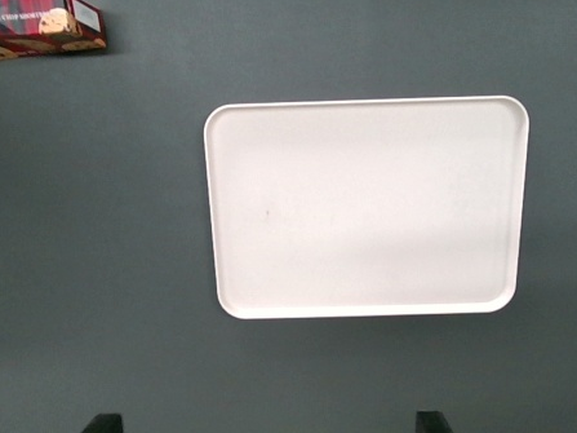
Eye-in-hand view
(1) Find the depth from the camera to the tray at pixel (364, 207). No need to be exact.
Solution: Approximately 58 centimeters.
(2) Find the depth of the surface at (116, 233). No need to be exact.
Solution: Approximately 60 centimeters.
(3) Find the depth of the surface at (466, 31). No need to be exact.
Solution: Approximately 54 centimeters.
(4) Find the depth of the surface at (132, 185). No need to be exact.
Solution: Approximately 58 centimeters.
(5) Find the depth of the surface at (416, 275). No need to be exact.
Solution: Approximately 59 centimeters.
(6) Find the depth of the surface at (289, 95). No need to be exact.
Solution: Approximately 56 centimeters.
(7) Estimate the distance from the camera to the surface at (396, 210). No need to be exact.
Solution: Estimated at 58 centimeters.
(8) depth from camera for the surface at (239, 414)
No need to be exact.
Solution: Close to 64 centimeters.
